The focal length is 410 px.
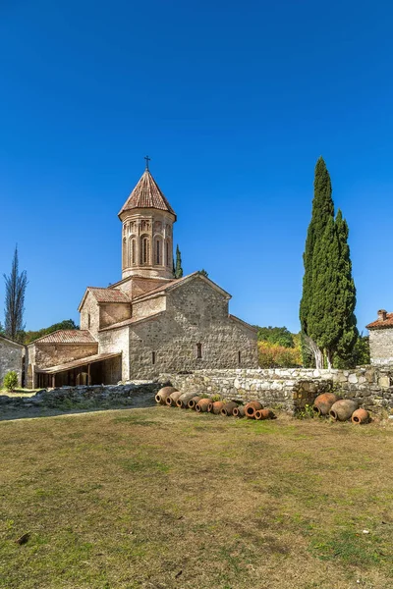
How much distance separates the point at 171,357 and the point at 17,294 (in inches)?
861

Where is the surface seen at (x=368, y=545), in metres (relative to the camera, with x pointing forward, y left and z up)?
(3.40, -1.44, -2.09)

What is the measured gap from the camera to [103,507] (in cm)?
430

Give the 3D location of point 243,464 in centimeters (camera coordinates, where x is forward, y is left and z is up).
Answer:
(600, -69, -251)

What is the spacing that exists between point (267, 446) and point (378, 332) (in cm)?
2289

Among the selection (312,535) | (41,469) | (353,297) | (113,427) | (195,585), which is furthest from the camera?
(353,297)

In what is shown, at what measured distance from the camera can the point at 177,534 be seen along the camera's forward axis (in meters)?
3.64

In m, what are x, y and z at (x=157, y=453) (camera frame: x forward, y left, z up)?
(6.83, 0.65, -2.66)

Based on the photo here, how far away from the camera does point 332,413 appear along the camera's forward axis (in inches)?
369

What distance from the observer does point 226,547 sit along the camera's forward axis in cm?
339

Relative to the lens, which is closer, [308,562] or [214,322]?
[308,562]

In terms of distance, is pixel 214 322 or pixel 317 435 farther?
pixel 214 322

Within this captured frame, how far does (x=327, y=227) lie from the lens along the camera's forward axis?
980 inches

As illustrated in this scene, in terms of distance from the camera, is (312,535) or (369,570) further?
(312,535)

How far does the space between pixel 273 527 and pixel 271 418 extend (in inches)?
256

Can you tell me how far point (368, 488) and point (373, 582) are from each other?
2157 mm

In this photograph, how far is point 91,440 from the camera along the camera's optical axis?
802cm

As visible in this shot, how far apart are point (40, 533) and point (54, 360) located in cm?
2118

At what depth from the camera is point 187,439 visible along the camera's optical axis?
8031 millimetres

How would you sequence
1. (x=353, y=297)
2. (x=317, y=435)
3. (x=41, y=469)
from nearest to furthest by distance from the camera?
(x=41, y=469) < (x=317, y=435) < (x=353, y=297)

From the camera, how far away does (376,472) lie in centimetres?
548

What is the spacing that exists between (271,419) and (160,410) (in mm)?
3963

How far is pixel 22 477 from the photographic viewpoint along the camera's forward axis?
5465 mm
